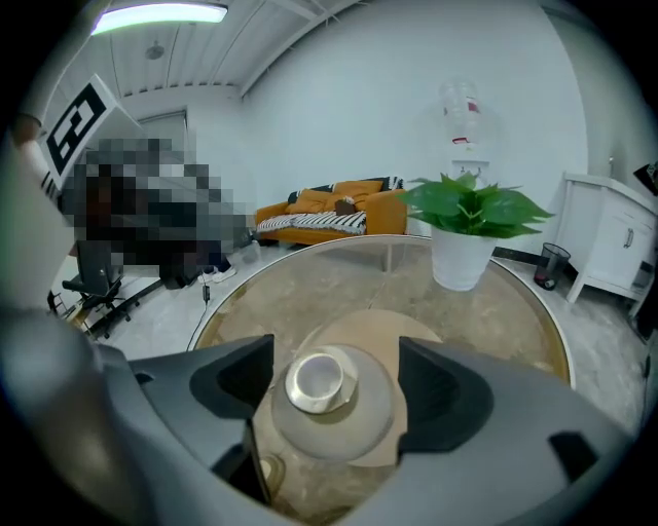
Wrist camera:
**Does point column 249, row 273 or the white pot at pixel column 460, row 258 sit farther from the camera?**
point column 249, row 273

**Find the real distance, not the image one, between the white pot at pixel column 460, row 258 and point column 335, row 160. Report lengths in m. Round it.**
1.9

**Nearer to camera: point column 335, row 160, or point column 287, row 167?**
point column 335, row 160

**which one is more distant point column 290, row 147 or point column 284, row 178**
point column 284, row 178

**Find the depth of point column 228, row 149. Report lengths in m. Round it.**
2.0

**distance camera point column 390, row 201
Report lengths in m. Round it.**
1.0

**Please give distance of point column 290, row 147 from point column 228, row 149. Report lengths in m. Round it.**
1.2

